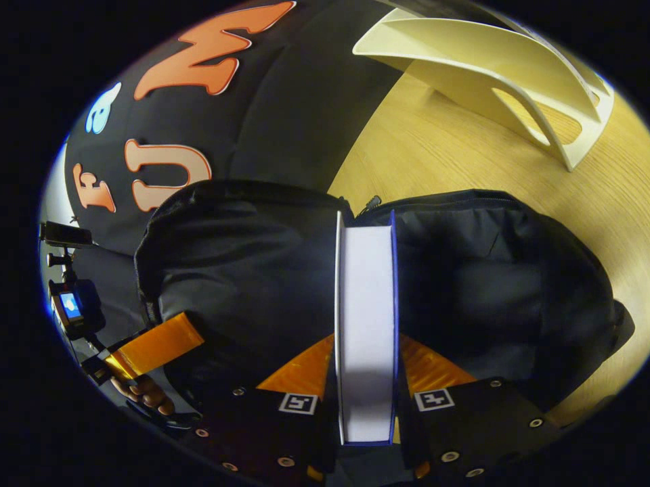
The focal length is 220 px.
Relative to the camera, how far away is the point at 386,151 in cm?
38.1

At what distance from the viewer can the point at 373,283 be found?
11.8 centimetres

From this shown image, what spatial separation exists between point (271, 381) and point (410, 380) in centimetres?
6.5

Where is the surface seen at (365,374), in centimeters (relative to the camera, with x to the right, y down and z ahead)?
(1.9, 8.1, 9.6)

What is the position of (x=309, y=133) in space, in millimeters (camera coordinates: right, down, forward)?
(-53, -333, 514)

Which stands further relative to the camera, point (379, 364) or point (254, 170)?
point (254, 170)

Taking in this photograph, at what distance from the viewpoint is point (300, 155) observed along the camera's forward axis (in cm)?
57.2

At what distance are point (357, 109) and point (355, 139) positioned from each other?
110mm

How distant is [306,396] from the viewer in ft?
0.212

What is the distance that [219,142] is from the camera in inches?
18.42

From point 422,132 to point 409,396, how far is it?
1.227ft

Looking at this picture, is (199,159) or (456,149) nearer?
(456,149)

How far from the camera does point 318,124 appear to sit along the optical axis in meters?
0.492

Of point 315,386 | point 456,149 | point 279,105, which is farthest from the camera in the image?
point 279,105

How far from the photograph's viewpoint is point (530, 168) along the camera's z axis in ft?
0.396

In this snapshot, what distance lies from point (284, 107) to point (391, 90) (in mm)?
272

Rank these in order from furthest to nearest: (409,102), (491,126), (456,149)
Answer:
1. (409,102)
2. (456,149)
3. (491,126)

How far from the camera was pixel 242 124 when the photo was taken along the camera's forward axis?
0.441 m

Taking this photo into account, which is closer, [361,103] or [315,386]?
[315,386]

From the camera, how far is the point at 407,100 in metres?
0.328

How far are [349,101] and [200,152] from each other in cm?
42.2

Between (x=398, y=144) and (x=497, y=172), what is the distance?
0.738 feet

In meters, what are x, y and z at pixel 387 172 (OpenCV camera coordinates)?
(0.111, -0.149, 0.367)
